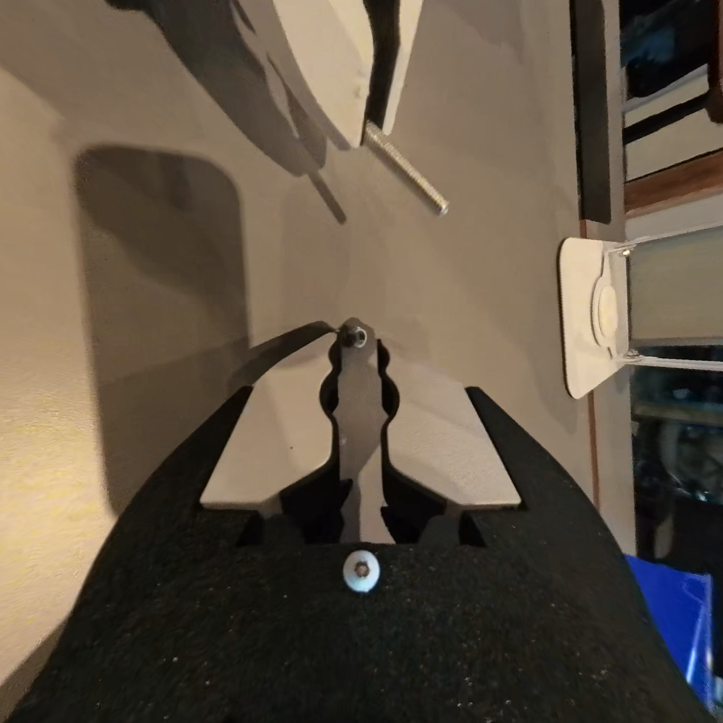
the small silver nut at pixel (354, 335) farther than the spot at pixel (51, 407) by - 6 cm
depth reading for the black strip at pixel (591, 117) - 35 cm
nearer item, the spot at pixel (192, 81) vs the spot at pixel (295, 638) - The spot at pixel (295, 638)
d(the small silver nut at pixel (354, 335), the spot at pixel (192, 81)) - 11 cm
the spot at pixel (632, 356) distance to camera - 38 cm
